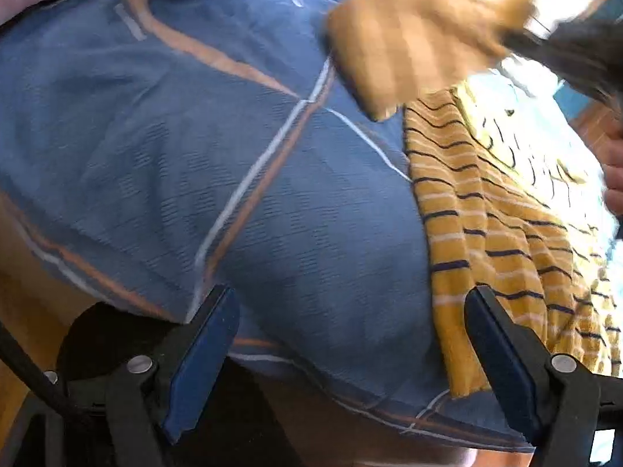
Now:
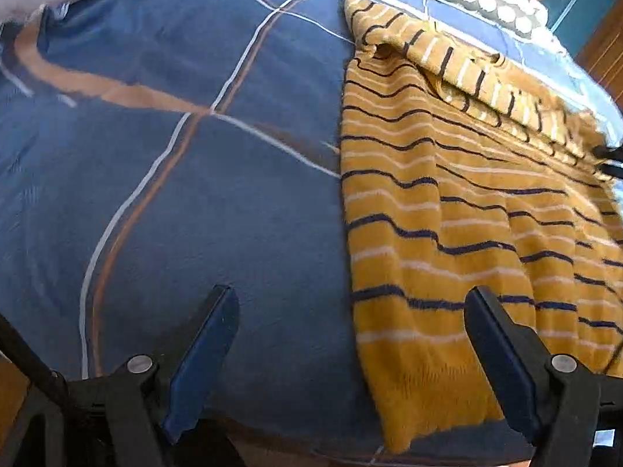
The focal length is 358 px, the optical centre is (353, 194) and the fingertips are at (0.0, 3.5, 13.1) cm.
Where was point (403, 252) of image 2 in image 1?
[466, 242]
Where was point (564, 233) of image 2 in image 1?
[566, 257]
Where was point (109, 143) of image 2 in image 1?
[230, 104]
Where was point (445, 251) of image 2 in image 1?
[486, 251]
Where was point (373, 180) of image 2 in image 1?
[441, 186]
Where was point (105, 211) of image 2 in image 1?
[243, 160]
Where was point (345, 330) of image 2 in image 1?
[426, 292]
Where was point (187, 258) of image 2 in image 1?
[317, 214]
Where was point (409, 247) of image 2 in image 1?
[469, 240]
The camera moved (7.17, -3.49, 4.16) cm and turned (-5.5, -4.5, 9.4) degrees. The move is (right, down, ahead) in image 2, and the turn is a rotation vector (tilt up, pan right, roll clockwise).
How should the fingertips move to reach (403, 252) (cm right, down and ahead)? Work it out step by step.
Same point in image 1: (466, 242)
Lens distortion: small
With the camera's turn undone = (466, 242) rotated by (5.5, 4.5, -9.4) degrees = (501, 187)
Shift in x = 501 - 403 = 98 px
Pixels from centre = 501 - 353 = 148 px
Depth = (focal length * move right - pixels from centre * move ahead) / shift = (358 * 7.17 - 148 * 4.16) / 98 = (2566.86 - 615.68) / 98 = 1951.18 / 98 = 19.9 cm
Right of the camera = (x - centre x) * depth / focal length = (403 - 353) * 19.9 / 358 = 2.8 cm
Down from the camera = (y - centre y) * depth / focal length = (252 - 194) * 19.9 / 358 = 3.2 cm
Offset = (right, down, depth) - fingertips = (2.8, 3.2, 19.9) - (0.0, 3.5, 13.1) = (2.8, -0.3, 6.8) cm
Would closing now pinch that exact spot? no
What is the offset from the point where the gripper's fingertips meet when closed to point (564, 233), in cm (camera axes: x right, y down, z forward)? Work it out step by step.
Same point in image 1: (566, 257)
Lens distortion: significant, but it mostly cancels in the depth
With the camera's turn undone = (566, 257) rotated by (5.5, 4.5, -9.4) degrees = (609, 185)
Shift in y = 185 - 233 = -48 px
Pixels from centre = 185 - 194 = -9 px
Depth = (focal length * move down - pixels from centre * move ahead) / shift = (358 * (-3.49) - (-9) * 4.16) / (-48) = (-1249.42 - (-37.44)) / (-48) = -1211.98 / (-48) = 25.2 cm
Right of the camera ≈ 17.1 cm
Down from the camera ≈ 3.1 cm
Offset = (right, down, depth) - fingertips = (17.1, 3.1, 25.2) - (0.0, 3.5, 13.1) = (17.1, -0.4, 12.1) cm
Would closing now pinch that exact spot? no
